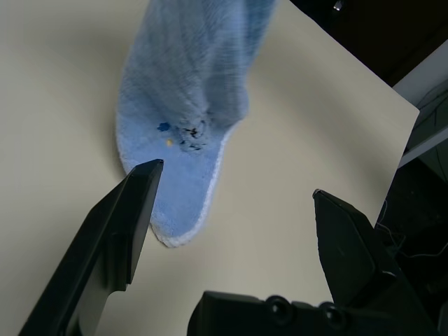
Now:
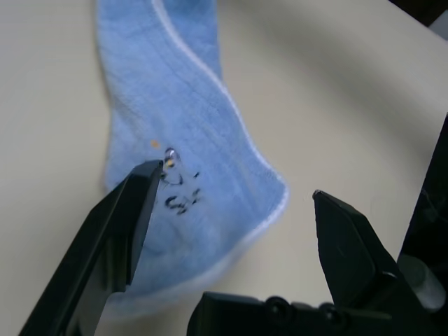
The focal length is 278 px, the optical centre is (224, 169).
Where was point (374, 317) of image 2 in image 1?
on the gripper
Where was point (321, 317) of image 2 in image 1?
on the gripper
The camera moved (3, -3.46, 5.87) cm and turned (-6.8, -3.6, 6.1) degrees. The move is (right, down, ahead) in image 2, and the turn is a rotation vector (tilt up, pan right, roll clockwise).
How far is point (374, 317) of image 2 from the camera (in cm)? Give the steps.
Match in image 1: it moves with the camera, so can't triangulate
Depth by eye ≈ 6.2 cm
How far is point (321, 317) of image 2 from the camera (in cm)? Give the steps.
Match in image 1: it moves with the camera, so can't triangulate
Depth by eye ≈ 5.9 cm
